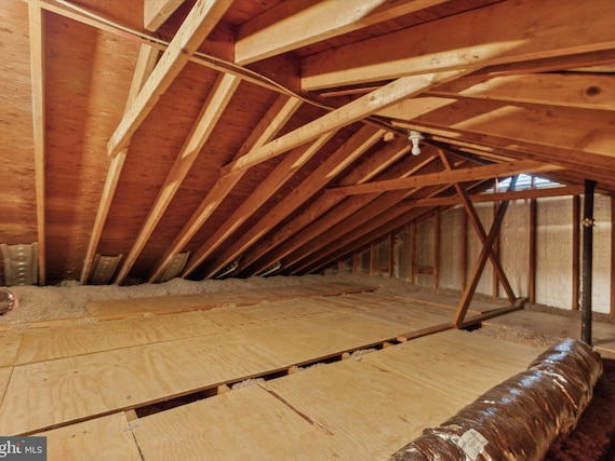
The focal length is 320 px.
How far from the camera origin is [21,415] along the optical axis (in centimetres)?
159

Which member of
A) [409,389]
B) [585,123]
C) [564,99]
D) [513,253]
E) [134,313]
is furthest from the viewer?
[513,253]

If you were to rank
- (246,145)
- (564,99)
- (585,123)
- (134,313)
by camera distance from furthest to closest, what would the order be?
(134,313), (246,145), (585,123), (564,99)

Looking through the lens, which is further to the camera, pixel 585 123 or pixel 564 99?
pixel 585 123

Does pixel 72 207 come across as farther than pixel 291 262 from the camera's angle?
No

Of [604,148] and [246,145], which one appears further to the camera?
[246,145]

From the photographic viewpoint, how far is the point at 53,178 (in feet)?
8.86

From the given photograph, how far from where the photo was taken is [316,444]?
145 centimetres

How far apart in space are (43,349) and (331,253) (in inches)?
178

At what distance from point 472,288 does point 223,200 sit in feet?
9.55

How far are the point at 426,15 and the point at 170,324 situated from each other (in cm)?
326

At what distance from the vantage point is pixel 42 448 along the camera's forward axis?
1374mm

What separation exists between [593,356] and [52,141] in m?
4.18

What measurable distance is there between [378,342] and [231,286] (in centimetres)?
314

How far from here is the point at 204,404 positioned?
1760 millimetres

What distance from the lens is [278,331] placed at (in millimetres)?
3068

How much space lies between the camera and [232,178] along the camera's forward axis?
118 inches

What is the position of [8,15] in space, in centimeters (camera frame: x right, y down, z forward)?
(-147, -106, 161)

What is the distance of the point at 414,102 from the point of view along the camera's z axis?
200 cm

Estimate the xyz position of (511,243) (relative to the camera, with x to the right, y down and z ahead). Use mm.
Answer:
(3374, 214, 5091)

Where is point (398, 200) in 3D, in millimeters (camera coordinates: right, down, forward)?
(1304, -433, 4470)

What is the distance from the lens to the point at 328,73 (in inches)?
71.2

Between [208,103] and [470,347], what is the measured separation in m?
3.00
